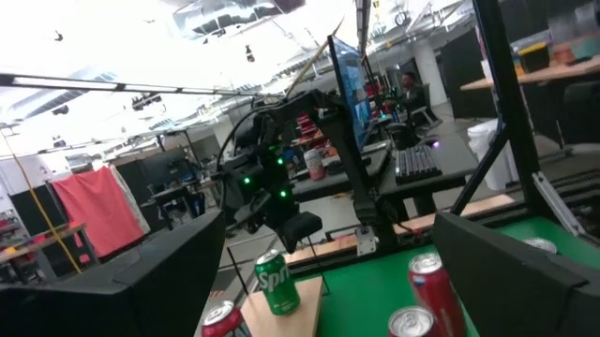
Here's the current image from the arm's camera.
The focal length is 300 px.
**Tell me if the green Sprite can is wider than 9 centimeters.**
no

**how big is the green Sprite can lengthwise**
about 13.0 centimeters

